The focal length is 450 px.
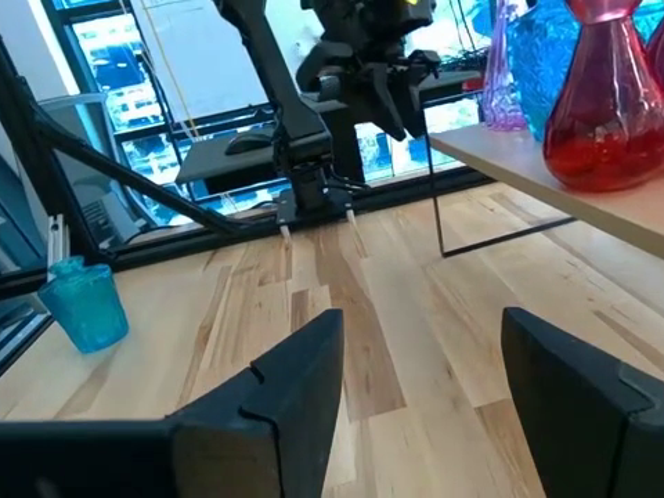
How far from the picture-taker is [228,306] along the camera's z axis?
54.9 centimetres

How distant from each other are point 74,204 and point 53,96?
9.615 ft

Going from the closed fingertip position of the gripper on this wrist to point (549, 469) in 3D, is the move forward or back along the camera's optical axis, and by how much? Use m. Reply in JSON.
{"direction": "back", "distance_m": 0.028}

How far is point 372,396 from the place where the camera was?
34.7 cm

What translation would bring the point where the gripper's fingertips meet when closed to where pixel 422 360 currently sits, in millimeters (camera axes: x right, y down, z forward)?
(53, 74, 262)

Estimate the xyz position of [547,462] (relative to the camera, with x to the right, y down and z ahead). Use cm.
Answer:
(4.0, 4.0, 7.9)

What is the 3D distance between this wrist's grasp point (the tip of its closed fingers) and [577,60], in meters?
0.191

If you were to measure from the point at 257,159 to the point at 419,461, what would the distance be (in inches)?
35.67

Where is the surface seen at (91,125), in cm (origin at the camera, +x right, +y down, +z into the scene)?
(-88.7, -46.2, 178.1)

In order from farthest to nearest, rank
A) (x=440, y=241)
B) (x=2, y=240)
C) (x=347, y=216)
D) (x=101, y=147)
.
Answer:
1. (x=101, y=147)
2. (x=2, y=240)
3. (x=347, y=216)
4. (x=440, y=241)

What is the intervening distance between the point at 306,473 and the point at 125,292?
0.664 m

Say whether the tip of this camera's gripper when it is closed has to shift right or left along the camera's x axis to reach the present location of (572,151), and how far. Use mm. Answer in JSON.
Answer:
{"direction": "right", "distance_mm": 104}

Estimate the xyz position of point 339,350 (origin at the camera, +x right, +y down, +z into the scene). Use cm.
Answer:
(0.2, 2.1, 9.5)

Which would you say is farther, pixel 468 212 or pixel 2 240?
pixel 2 240

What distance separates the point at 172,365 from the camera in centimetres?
45.7

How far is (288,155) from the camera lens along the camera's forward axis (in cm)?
69.3

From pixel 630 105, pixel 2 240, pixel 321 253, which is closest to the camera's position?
pixel 630 105

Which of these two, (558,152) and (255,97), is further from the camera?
(255,97)

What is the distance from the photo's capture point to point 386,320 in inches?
17.32

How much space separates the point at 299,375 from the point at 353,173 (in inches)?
43.35

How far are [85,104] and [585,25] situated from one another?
1891mm

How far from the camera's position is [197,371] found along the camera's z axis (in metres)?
0.438

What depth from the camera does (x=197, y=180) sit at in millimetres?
1085

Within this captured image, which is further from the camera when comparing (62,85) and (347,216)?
(62,85)

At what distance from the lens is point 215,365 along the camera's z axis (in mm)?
441

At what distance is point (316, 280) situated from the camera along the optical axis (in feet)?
1.839

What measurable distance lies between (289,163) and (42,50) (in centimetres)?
311.8
